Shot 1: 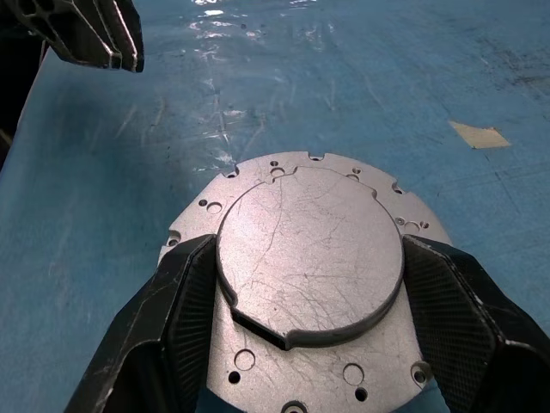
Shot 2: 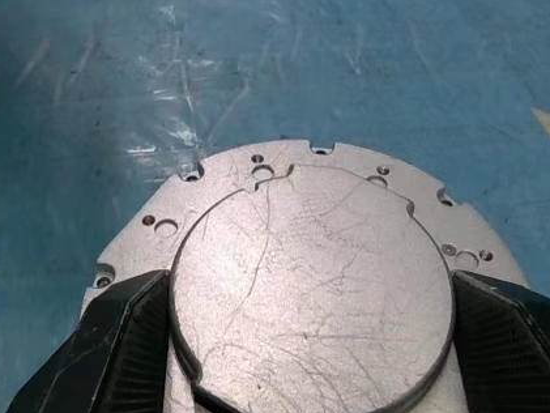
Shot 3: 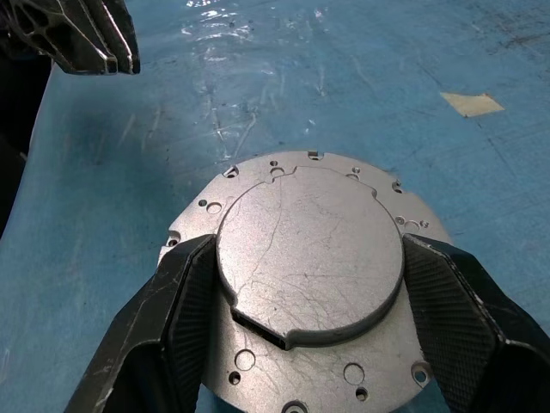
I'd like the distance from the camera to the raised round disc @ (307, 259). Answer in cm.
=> 9.4 centimeters.
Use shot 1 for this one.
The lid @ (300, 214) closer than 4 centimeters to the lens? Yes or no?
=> No.
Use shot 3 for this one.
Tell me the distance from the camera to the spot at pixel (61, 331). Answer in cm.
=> 14.6 centimeters.
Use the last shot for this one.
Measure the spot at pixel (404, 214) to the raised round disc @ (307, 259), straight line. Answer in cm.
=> 3.9 centimeters.
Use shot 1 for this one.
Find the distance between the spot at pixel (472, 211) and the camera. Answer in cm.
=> 16.4 centimeters.
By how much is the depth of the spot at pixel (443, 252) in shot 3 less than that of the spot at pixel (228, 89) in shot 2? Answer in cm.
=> 12.5 centimeters.
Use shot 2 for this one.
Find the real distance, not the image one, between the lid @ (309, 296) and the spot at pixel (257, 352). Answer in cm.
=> 1.5 centimeters.
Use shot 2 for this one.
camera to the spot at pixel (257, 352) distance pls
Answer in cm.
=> 8.7 centimeters.
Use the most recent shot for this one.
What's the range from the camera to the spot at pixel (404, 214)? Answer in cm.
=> 11.0 centimeters.
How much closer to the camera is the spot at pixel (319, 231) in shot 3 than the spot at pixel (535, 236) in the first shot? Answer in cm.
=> 5.5 centimeters.
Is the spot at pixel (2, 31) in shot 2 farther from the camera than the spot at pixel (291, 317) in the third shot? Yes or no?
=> Yes.
